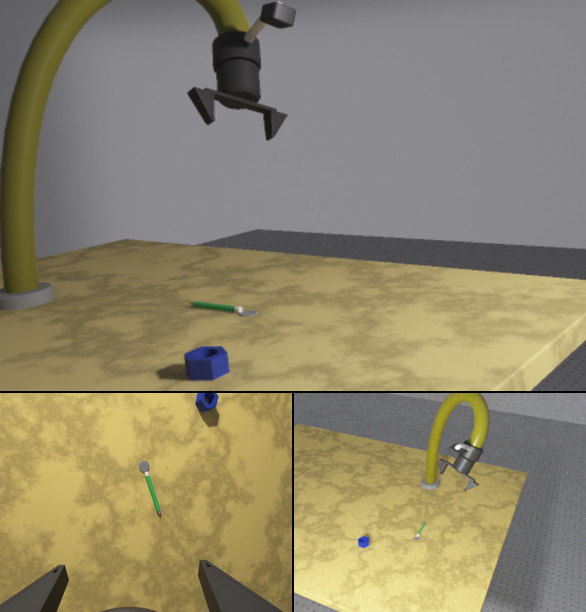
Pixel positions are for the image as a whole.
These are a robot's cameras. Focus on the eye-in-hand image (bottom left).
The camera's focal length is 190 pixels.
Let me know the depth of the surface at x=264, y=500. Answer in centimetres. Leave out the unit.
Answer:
48.1
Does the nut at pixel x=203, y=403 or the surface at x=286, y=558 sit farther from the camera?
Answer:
surface at x=286, y=558
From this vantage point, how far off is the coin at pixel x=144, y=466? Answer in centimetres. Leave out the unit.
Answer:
38.0
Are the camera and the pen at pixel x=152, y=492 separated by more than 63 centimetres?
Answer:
no
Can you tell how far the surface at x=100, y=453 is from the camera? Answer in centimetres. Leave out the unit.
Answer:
35.6
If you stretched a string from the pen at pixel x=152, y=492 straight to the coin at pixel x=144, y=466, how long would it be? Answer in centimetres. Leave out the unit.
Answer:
5.4
